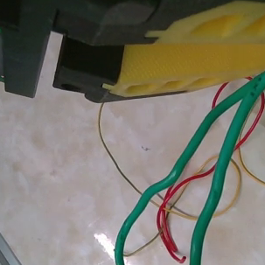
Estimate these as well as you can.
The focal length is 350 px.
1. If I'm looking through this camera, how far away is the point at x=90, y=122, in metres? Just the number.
0.373
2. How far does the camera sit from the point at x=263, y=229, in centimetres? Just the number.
26.9
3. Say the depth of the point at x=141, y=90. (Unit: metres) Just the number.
0.111
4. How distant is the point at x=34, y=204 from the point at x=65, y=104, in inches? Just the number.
4.4
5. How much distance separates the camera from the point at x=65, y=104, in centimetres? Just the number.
39.4
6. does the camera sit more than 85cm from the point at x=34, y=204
no
